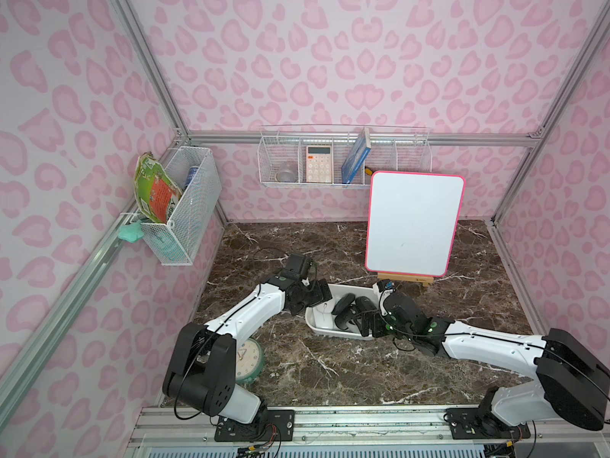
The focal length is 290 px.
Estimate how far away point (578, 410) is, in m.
0.423
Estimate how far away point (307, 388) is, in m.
0.813
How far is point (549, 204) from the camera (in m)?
0.967
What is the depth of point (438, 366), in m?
0.846
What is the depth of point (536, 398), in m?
0.511
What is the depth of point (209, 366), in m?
0.438
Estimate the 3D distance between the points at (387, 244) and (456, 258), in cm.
32.8
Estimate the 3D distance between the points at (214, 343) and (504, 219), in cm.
121.9
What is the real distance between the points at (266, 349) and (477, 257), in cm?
83.5
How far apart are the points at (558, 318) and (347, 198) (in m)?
0.854
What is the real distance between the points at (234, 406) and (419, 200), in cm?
71.2
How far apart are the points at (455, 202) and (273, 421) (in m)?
0.802
